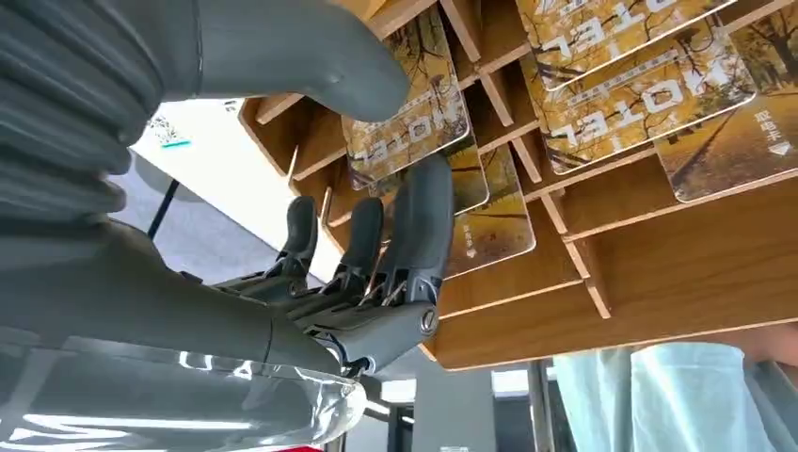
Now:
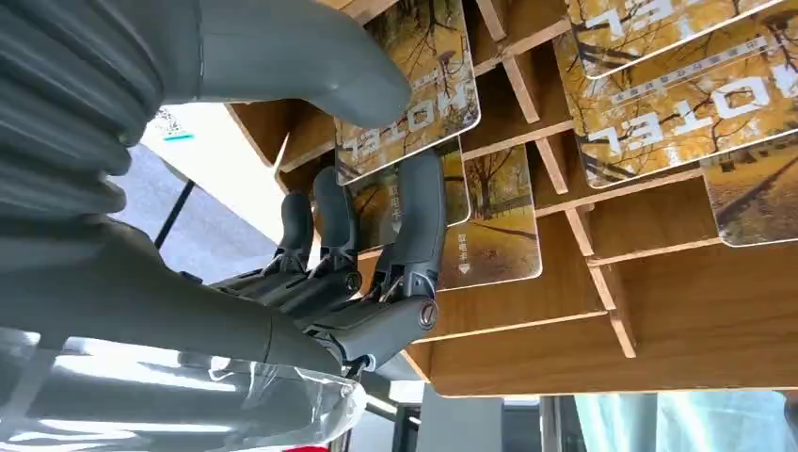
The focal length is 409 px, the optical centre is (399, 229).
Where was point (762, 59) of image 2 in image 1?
[676, 66]
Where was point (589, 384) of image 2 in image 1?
[574, 345]
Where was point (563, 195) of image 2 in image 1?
[538, 183]
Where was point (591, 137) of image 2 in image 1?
[553, 133]
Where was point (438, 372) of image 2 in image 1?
[443, 348]
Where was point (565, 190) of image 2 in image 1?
[539, 179]
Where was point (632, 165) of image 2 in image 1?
[586, 154]
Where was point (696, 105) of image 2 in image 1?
[631, 104]
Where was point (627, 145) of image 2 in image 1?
[581, 138]
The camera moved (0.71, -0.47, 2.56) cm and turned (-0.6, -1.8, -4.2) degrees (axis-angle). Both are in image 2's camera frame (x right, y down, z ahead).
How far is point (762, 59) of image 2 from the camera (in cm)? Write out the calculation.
Same point in image 1: (676, 66)
Lens distortion: small
Corrected for the turn = (676, 66) rotated by (0.6, 1.8, 4.2) degrees = (708, 79)
Disparity in x = 708 − 762 = -54 px
Pixels from centre = 708 − 399 = 309 px
Depth = (focal length × move right − pixels from centre × move ahead) ÷ disparity = (409 × 0.71 − 309 × 2.56) ÷ (-54) = (290.39 − 791.04) ÷ (-54) = -500.65 ÷ (-54) = 9.3 cm
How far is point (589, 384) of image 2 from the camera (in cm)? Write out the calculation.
Same point in image 1: (574, 345)
Lens distortion: small
Corrected for the turn = (574, 345) rotated by (0.6, 1.8, 4.2) degrees = (580, 355)
Disparity in y = 355 − 384 = -29 px
Pixels from centre = 355 − 229 = 126 px
Depth = (focal length × move down − pixels from centre × move ahead) ÷ disparity = (409 × (-0.47) − 126 × 2.56) ÷ (-29) = (-192.23 − 322.56) ÷ (-29) = -514.79 ÷ (-29) = 17.8 cm
